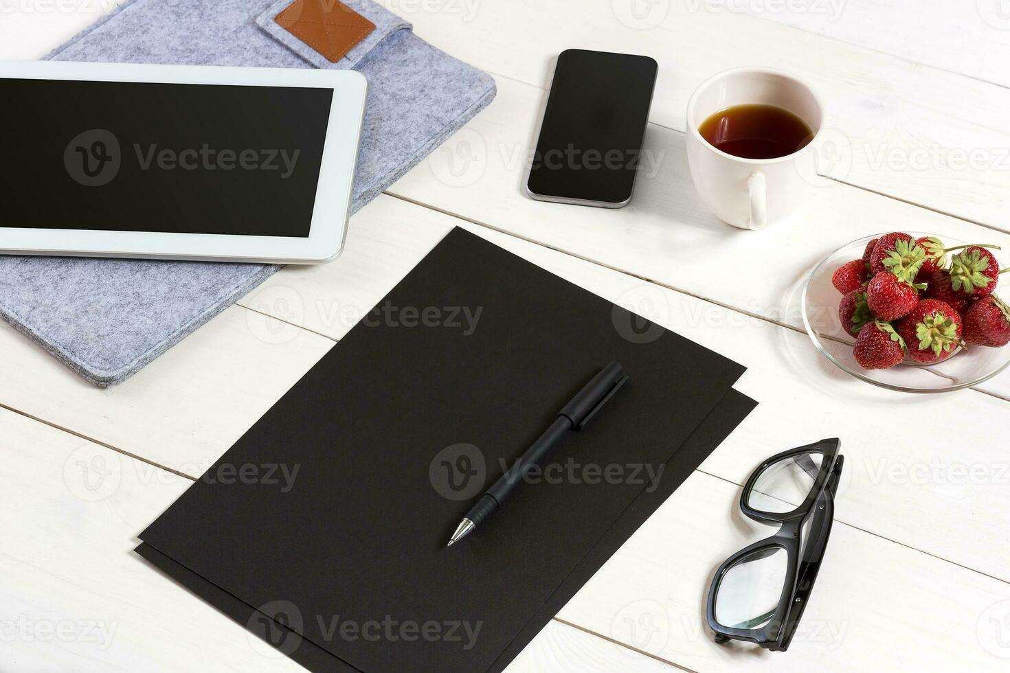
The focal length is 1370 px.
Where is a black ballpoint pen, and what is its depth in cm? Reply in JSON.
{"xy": [547, 443], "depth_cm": 73.3}
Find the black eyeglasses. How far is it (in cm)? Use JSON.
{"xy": [782, 556], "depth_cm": 70.9}
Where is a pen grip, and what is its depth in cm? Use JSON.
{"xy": [530, 459], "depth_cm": 72.8}
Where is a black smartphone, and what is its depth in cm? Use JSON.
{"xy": [593, 128], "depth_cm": 84.5}
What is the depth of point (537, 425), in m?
0.748
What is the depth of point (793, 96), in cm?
77.5
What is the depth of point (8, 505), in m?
0.749
